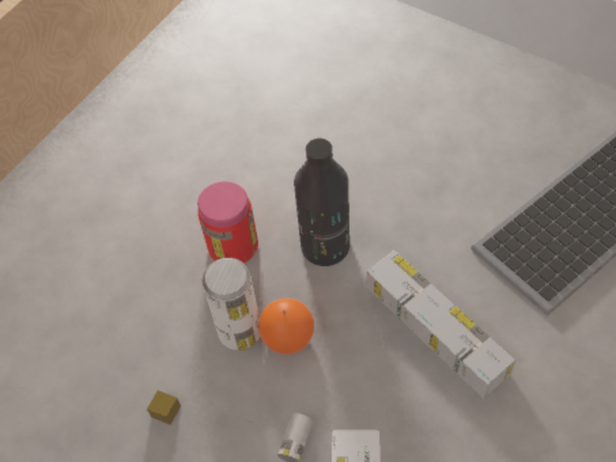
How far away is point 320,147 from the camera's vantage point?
3.125 feet

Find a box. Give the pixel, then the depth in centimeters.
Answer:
(439, 324), 99.8 centimeters

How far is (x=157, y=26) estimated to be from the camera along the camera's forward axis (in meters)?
1.357

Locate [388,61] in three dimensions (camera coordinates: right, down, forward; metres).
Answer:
(0.120, -0.253, 1.291)

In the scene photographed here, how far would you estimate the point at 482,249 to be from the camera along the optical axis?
108.3cm

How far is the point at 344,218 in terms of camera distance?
1.031 m

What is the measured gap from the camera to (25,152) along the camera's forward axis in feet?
4.001

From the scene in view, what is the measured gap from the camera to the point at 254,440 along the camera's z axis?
97.3cm

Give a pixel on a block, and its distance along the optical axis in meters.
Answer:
[163, 406], 0.975 meters

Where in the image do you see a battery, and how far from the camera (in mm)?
(295, 438), 946 mm

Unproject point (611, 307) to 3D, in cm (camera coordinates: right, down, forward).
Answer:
(37.4, 9.4, 104.3)

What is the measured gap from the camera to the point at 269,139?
121.9 cm

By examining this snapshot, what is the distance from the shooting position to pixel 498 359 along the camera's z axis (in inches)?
38.15
